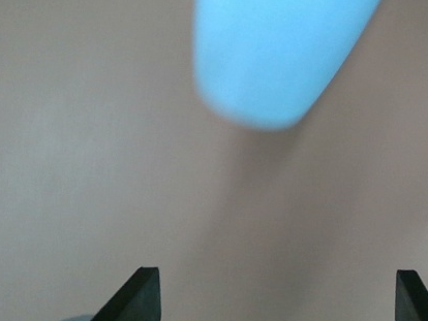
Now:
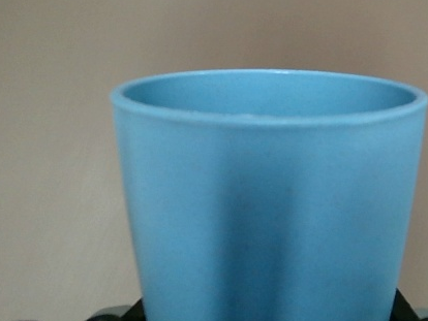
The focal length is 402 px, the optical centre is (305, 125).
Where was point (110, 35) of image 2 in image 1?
out of view
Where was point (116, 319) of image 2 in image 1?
on the gripper
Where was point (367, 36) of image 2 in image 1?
[337, 74]
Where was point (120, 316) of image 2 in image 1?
on the gripper
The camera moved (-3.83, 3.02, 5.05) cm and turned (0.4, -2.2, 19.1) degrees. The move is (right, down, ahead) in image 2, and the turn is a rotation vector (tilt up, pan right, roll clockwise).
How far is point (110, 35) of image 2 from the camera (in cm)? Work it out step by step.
In image 1: out of view, so can't triangulate
Depth ≈ 43.1 cm
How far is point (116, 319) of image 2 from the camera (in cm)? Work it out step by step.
In image 1: it moves with the camera, so can't triangulate
Depth ≈ 11.1 cm
